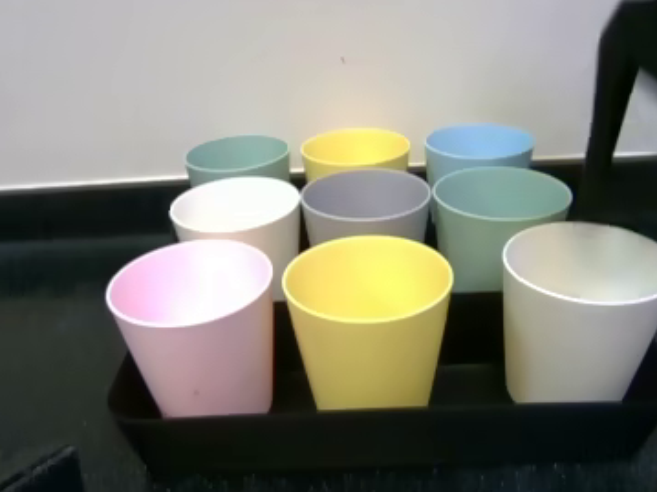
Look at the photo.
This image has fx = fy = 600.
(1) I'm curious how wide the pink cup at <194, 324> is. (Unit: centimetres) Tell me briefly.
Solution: Roughly 6.9 centimetres.
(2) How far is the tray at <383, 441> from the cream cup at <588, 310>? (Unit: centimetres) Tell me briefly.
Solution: 10.7 centimetres or so.
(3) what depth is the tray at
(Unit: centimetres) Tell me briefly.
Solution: 27.6 centimetres from the camera.
